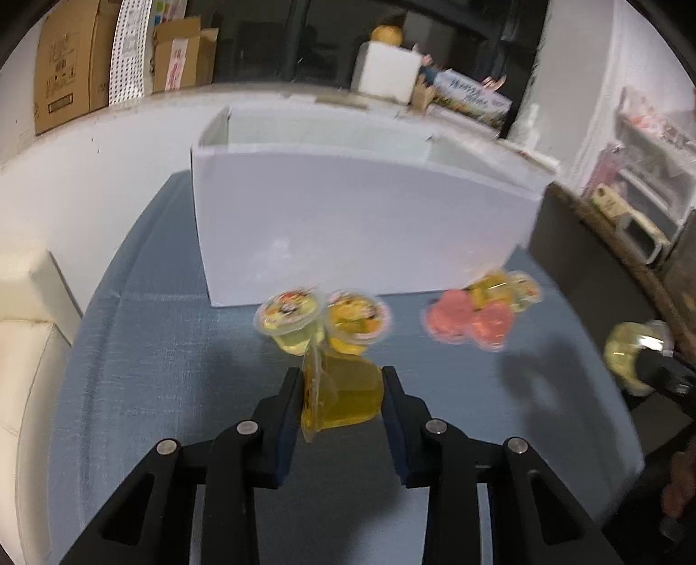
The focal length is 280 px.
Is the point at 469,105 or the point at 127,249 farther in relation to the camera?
the point at 469,105

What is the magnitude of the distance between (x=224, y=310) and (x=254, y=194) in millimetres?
94

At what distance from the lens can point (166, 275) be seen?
0.666ft

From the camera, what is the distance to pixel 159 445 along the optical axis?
0.057 m

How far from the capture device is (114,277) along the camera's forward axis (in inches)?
7.35

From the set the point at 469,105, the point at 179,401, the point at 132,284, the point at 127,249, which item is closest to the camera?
the point at 179,401

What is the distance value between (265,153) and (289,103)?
0.316 metres

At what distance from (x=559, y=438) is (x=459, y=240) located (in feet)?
0.650

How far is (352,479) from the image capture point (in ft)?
0.406

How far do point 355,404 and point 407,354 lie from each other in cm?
10.8

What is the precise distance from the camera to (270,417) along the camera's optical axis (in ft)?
0.264

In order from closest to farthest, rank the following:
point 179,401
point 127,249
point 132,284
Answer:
point 179,401, point 132,284, point 127,249

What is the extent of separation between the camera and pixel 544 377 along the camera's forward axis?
0.206m

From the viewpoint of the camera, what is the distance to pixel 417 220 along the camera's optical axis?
0.617ft

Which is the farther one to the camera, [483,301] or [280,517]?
[483,301]

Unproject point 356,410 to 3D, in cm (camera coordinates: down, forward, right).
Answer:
(4.9, 9.9, 0.3)

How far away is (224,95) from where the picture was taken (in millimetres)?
320

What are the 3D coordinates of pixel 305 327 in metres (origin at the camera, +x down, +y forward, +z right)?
(0.027, 0.162, -0.025)

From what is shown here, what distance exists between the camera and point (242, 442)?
0.213ft

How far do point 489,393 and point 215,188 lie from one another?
0.769ft

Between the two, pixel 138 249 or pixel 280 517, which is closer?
pixel 280 517

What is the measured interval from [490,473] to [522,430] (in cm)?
15.3

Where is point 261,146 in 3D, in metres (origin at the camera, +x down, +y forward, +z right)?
(-0.071, 0.126, -0.044)
